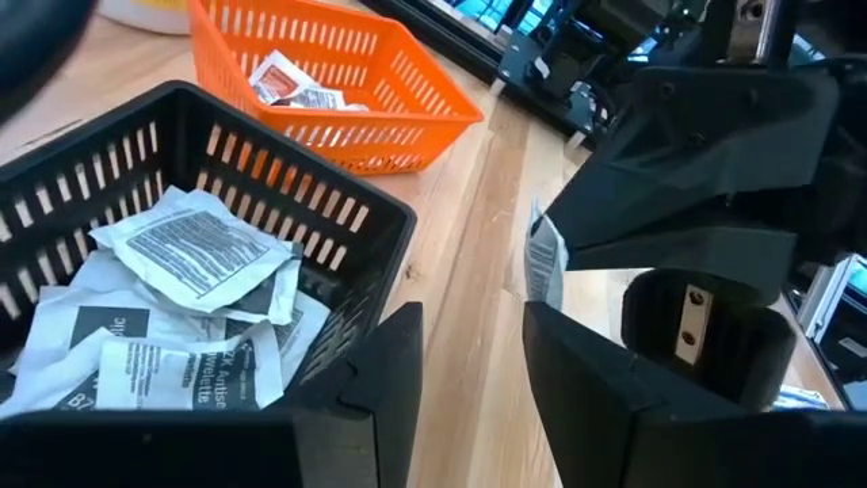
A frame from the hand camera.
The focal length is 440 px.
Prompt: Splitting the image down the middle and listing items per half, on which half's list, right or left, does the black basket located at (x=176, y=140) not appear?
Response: right

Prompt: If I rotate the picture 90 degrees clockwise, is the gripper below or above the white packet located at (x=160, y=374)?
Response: below

